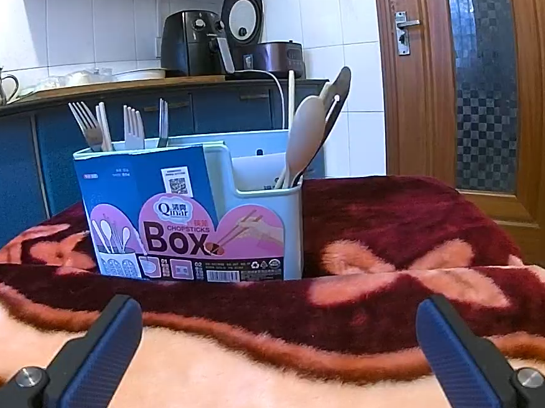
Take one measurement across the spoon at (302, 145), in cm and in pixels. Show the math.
Actual size ≈ 6.9 cm
Edges: (291, 186), (317, 96)
Size in pixels = √((317 − 291)² + (186 − 96)²) = 94 px
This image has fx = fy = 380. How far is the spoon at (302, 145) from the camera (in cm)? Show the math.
Depth = focal length × actual size ÷ size in pixels = 380 × 6.9 ÷ 94 = 27.9 cm
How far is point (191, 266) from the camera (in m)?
0.295
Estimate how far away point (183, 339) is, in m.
0.218
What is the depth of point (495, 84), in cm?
122.8
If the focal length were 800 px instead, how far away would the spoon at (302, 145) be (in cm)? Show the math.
Depth = focal length × actual size ÷ size in pixels = 800 × 6.9 ÷ 94 = 58.7 cm
